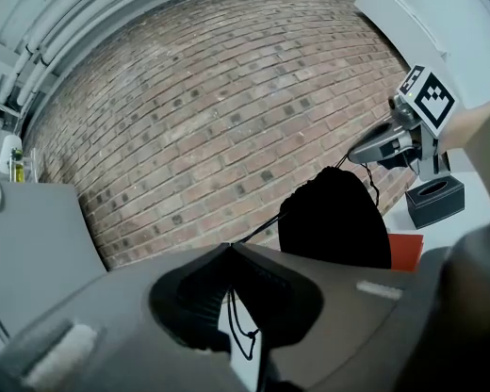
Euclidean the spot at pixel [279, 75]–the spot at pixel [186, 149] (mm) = 473
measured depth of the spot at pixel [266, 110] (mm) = 464
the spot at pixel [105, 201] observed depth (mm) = 463
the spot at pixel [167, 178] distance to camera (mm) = 469
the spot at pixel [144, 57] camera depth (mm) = 391
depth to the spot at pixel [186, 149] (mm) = 461
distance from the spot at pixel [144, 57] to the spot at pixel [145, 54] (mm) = 29
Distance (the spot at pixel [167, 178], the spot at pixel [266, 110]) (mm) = 447
